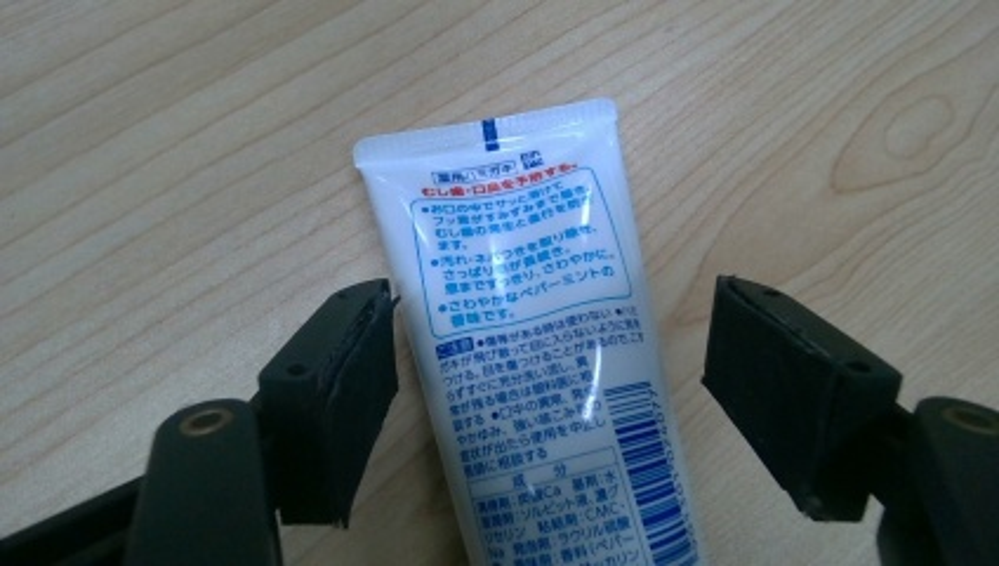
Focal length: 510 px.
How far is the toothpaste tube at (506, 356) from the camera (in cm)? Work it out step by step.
Physical span ≈ 5.2 cm
Endpoints: (417, 374), (651, 328)
Apparent span = √((651 − 417)² + (374 − 328)²) = 238 px
Distance = focal length × physical span ÷ apparent span = 510 × 5.2 ÷ 238 = 11.1 cm
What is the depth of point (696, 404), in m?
0.120
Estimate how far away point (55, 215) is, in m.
0.114
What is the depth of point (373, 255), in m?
0.119
